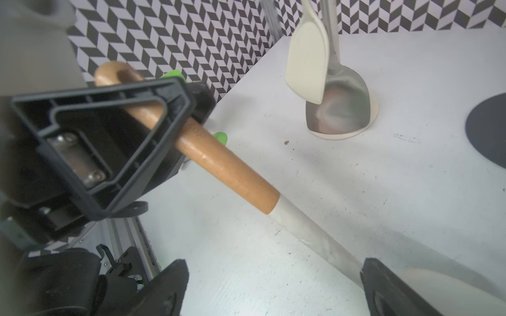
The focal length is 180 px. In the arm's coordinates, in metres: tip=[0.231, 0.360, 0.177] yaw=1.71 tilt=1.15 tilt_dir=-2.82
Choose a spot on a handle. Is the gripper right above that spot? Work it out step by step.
Handle: pixel (220, 159)
Spot straight below the gripper: (317, 290)
Offset right in the image ≈ -0.014 m
Offset up in the image ≈ 0.043 m
Image right, in the arm's axes = (cos(yaw), sin(yaw)) = (cos(1.71), sin(1.71)) = (-0.139, 0.990)
Image up, in the arm's axes = (-sin(yaw), cos(yaw)) = (-0.990, -0.139)
Move = offset right × image right + offset up × image up = -0.014 × (-0.139, 0.990) + 0.043 × (-0.990, -0.139) = (-0.041, -0.020) m
New position = tip + move = (0.231, 0.360) + (-0.041, -0.020) = (0.190, 0.340) m
Length of the move = √((-0.041)² + (-0.020)²) = 0.046 m
Lined up (within 0.02 m)? 0.046 ≥ 0.02, so no
